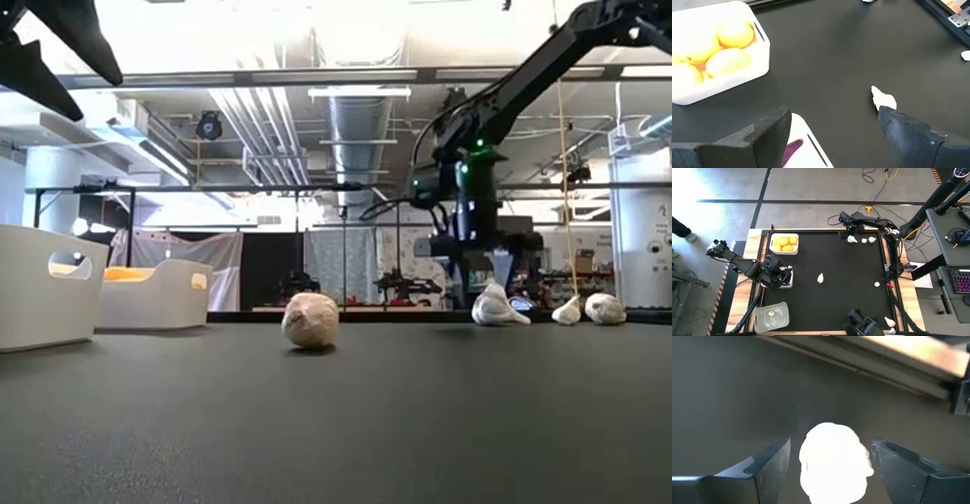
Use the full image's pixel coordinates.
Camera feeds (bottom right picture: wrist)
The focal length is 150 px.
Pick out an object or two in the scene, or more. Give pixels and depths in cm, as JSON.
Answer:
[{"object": "knobbly white garlic bulb", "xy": [834, 461], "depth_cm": 10.3}]

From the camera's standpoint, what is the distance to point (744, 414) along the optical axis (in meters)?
0.131

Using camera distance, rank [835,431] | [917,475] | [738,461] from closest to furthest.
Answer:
1. [917,475]
2. [835,431]
3. [738,461]

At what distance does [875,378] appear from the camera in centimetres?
13.3

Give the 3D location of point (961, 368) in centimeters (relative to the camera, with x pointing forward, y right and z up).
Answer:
(12.5, 11.7, 4.2)

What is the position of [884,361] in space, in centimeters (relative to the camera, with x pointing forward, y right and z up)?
(11.9, 5.1, 4.6)

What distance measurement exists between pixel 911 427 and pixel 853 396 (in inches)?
2.68

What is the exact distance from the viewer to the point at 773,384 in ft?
0.417

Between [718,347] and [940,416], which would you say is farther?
[940,416]

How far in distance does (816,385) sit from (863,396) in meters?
0.043

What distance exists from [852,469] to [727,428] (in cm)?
11.1

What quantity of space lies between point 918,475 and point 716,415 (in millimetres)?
149

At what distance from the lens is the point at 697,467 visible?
13.9cm

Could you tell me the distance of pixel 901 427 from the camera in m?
0.148

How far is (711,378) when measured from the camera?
4.78 inches

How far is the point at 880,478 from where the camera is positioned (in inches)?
6.42

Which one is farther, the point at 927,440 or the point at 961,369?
the point at 927,440

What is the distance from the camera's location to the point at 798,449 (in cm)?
14.4
